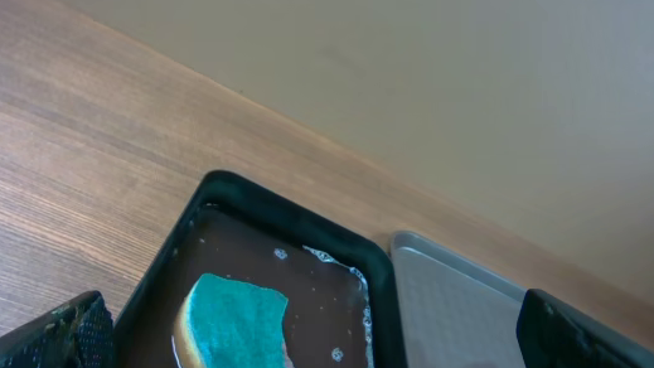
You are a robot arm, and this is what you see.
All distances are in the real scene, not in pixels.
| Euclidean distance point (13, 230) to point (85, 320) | 9 inches. |
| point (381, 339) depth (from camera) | 13 inches. |
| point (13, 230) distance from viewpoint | 10 inches. |
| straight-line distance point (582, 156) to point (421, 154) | 10 inches. |
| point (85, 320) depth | 3 inches. |
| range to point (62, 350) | 3 inches. |
